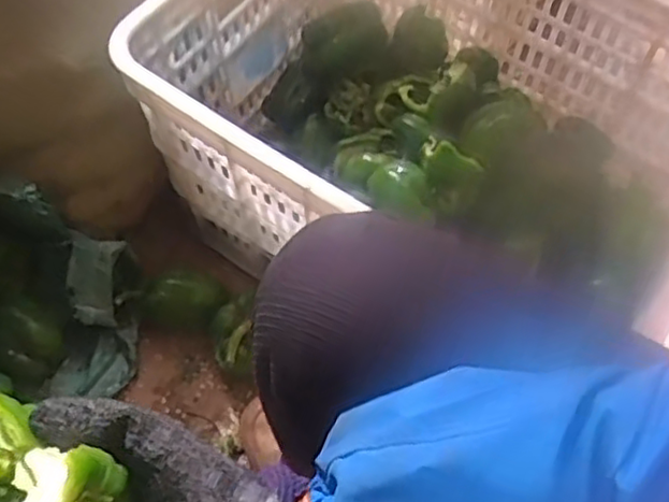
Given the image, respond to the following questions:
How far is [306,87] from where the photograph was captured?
846 mm

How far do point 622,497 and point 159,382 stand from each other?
605 mm

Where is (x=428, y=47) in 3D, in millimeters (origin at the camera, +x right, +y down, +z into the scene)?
(106, -225, 798)

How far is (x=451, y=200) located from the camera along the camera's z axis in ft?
2.325

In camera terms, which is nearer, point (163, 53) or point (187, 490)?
point (187, 490)

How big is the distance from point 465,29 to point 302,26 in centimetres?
18.9

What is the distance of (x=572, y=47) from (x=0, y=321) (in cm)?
64.6

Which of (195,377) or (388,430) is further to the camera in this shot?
(195,377)

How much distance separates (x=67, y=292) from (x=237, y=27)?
12.75 inches

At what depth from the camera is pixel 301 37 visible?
0.849m

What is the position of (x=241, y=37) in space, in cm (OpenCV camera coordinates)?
(-9.5, -22.1, 75.8)

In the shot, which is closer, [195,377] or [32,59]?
[32,59]

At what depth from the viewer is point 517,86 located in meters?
0.828

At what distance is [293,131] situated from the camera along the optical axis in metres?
0.855

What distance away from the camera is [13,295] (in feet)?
2.481

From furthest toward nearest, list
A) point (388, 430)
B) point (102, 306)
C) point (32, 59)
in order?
point (102, 306) > point (32, 59) > point (388, 430)

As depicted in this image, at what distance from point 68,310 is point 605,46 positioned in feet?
1.993

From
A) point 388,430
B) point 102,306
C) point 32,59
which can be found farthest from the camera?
point 102,306

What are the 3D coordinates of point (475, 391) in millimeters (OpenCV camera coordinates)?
(61, 60, 303)

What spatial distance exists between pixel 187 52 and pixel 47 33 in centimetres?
11.8

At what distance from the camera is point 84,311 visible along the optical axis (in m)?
0.771

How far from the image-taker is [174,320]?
2.636 ft

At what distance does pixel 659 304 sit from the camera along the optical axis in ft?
2.290
